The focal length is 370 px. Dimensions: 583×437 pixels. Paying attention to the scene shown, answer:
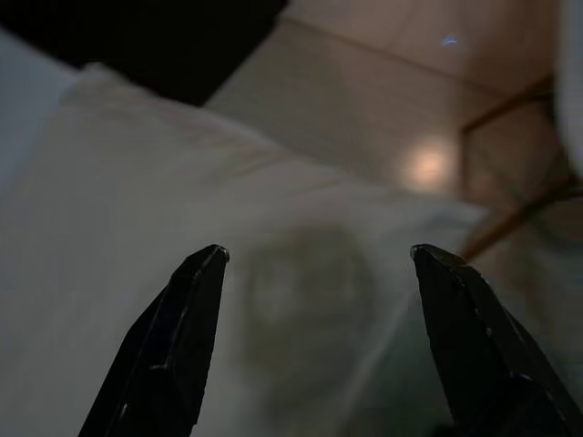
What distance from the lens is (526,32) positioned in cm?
84.1

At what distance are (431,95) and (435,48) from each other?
5.55 inches

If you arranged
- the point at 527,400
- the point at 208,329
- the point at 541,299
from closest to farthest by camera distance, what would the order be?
the point at 527,400
the point at 208,329
the point at 541,299

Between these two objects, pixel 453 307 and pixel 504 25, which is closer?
pixel 453 307

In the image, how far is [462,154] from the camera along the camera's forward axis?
2.730ft

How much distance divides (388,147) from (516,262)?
15.83 inches

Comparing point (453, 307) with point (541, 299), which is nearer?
point (453, 307)

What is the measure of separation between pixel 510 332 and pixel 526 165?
2.957ft

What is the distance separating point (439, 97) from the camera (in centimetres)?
86.6

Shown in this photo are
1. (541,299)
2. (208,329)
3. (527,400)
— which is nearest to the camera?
(527,400)

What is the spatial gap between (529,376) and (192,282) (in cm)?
7.2

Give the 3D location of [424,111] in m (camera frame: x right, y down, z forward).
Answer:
(0.301, -0.245, 0.856)

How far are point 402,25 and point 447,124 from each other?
285 millimetres

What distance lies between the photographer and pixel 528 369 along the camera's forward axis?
2.66 inches

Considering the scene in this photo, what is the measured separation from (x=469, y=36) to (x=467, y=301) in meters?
0.991

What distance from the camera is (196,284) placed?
0.294 feet

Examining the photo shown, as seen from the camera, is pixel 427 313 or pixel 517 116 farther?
pixel 517 116

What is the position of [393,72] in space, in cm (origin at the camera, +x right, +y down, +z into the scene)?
(23.7, -35.0, 89.2)

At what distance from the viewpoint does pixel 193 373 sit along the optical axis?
0.272 ft

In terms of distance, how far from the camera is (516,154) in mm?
830

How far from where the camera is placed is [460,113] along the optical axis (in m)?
0.852

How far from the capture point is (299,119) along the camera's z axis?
84.5cm

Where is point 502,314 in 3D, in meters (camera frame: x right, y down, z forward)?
(0.044, 0.020, 0.078)
